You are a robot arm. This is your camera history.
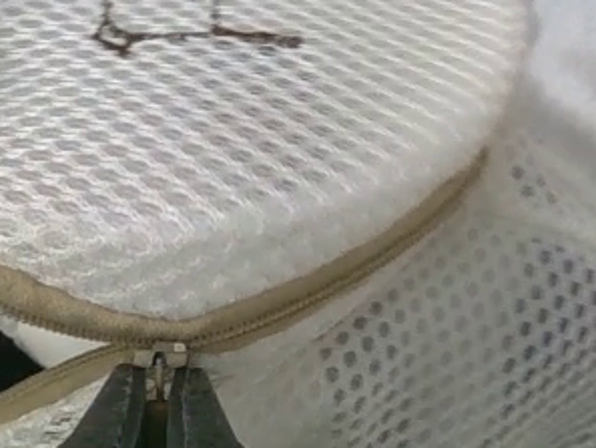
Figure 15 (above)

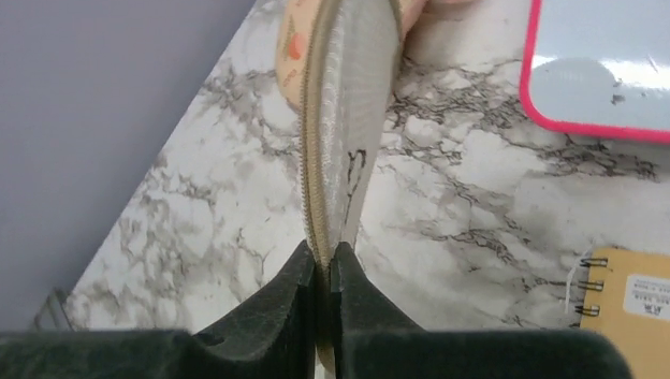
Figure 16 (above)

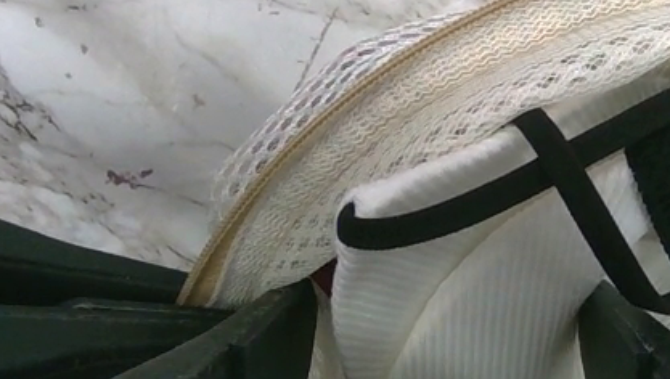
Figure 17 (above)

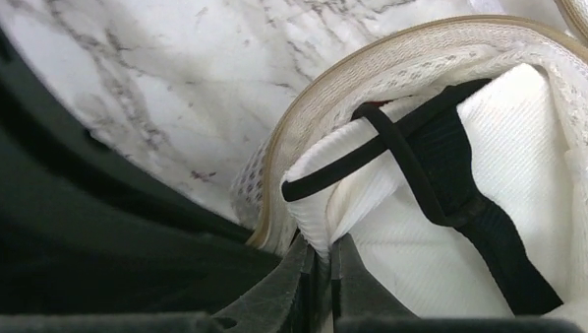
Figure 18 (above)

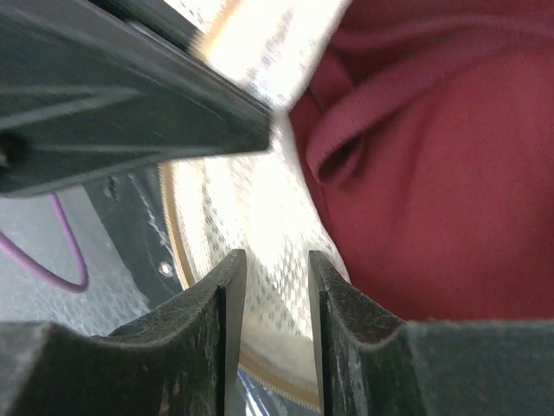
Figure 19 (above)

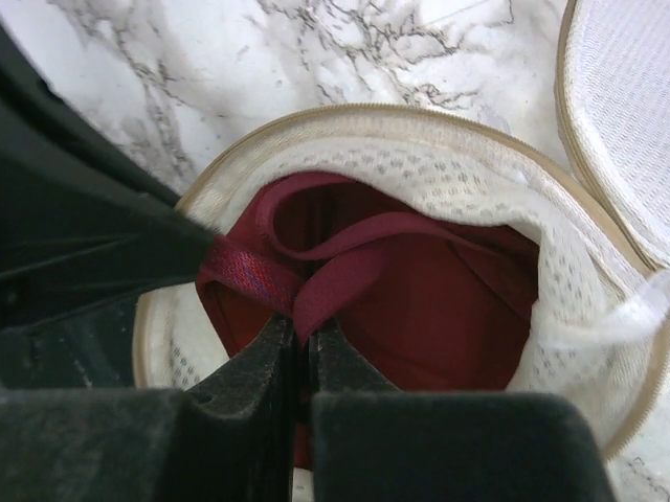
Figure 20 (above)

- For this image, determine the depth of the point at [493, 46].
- 21.6 cm
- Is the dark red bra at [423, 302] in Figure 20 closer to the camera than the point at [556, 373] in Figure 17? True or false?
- False
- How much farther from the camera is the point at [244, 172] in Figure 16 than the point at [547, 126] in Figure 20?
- 27.5 cm
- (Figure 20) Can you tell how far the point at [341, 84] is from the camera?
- 23.7 cm
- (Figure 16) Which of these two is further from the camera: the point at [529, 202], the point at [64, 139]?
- The point at [64, 139]
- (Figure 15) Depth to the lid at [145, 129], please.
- 15.2 cm
